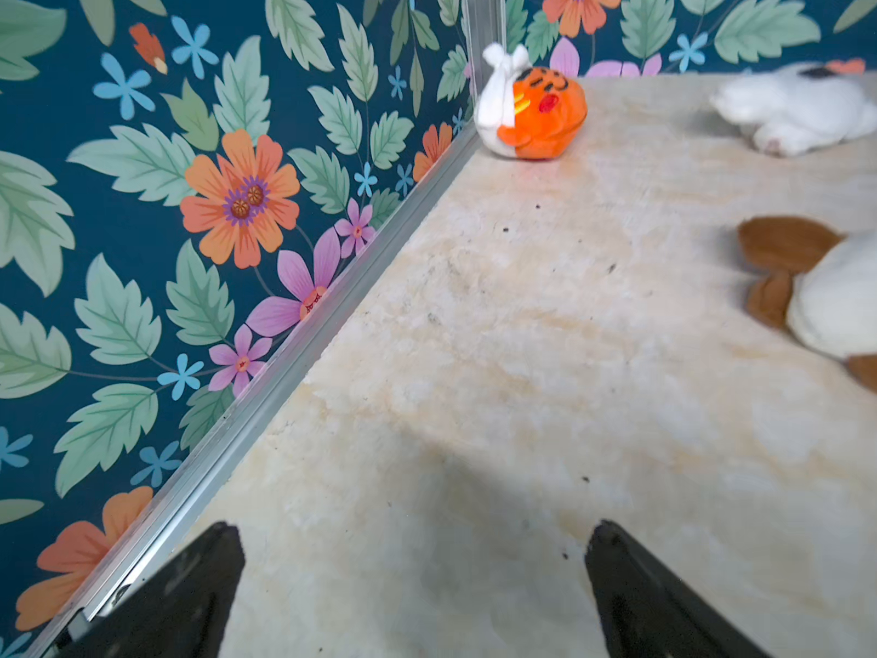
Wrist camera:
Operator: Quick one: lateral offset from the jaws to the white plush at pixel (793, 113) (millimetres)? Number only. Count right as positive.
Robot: +262
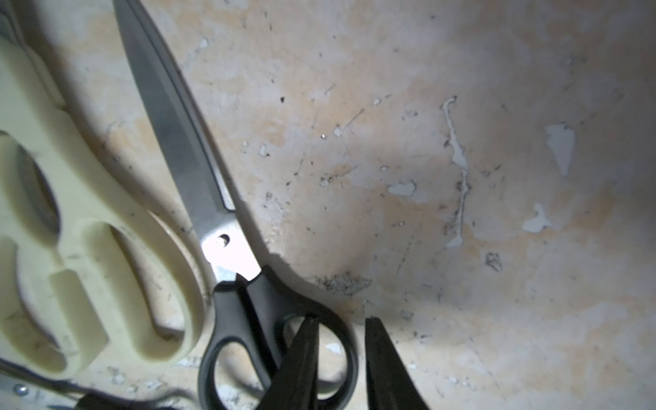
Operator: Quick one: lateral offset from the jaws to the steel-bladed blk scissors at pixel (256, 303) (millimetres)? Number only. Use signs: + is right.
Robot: -35
